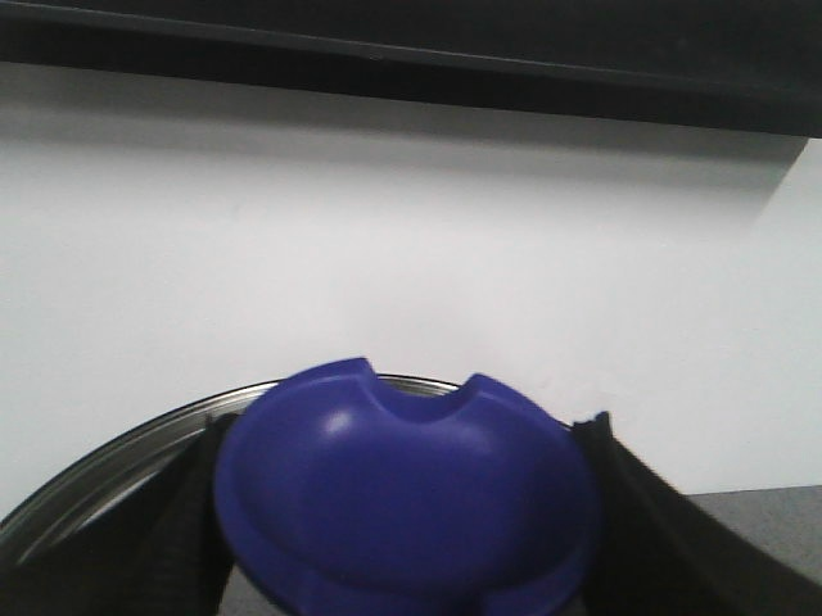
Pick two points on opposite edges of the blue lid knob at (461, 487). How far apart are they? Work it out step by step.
Real size ~ 5.8 cm
Endpoints: (215, 487), (594, 487)
Size in the image = 594 - 215 = 379 px
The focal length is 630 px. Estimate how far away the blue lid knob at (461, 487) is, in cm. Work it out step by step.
Distance from the camera = focal length * real size / size in the image = 630 * 5.8 / 379 = 9.6 cm
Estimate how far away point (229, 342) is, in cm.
38.6
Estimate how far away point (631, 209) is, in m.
0.414
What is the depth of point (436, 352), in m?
0.425
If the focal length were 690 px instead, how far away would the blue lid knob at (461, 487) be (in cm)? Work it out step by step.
Distance from the camera = focal length * real size / size in the image = 690 * 5.8 / 379 = 10.6 cm
